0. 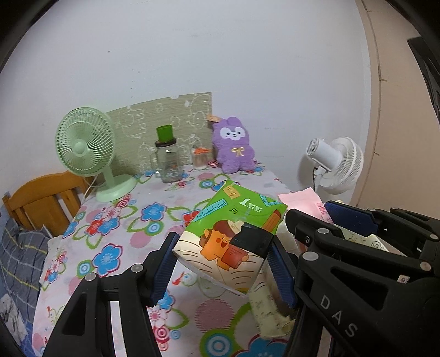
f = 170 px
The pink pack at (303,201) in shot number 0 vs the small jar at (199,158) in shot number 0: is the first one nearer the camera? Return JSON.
{"value": true}
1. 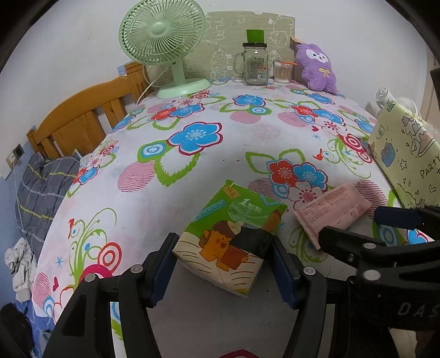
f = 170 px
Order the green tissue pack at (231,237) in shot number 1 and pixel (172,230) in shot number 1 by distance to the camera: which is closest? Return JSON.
{"value": "green tissue pack at (231,237) in shot number 1"}
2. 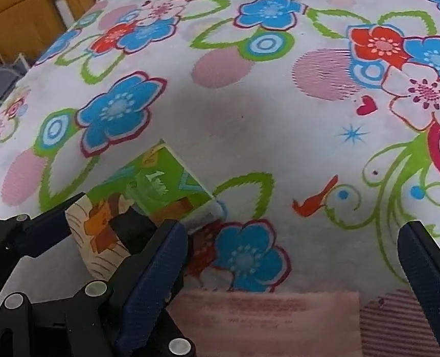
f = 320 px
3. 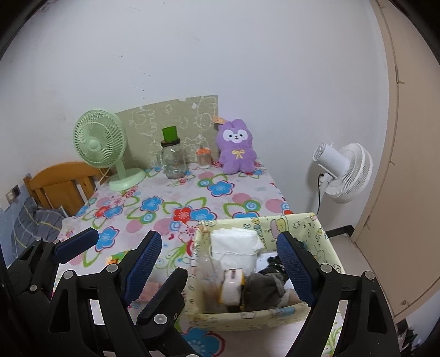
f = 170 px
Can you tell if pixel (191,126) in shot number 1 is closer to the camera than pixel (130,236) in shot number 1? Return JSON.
{"value": false}
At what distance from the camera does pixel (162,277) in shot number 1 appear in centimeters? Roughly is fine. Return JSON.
{"value_cm": 8}
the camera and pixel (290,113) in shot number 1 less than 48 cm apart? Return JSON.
{"value": true}
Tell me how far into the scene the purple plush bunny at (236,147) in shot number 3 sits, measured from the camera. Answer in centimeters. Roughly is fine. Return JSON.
{"value_cm": 59}
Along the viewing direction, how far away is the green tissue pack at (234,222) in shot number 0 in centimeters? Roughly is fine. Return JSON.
{"value_cm": 11}
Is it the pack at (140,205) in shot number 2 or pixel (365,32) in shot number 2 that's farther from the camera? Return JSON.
{"value": "pixel (365,32) in shot number 2"}
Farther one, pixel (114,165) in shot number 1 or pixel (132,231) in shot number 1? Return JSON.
{"value": "pixel (114,165) in shot number 1"}
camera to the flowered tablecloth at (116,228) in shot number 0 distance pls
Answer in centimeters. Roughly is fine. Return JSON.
{"value_cm": 37}
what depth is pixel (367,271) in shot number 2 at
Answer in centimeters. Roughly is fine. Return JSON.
{"value_cm": 13}
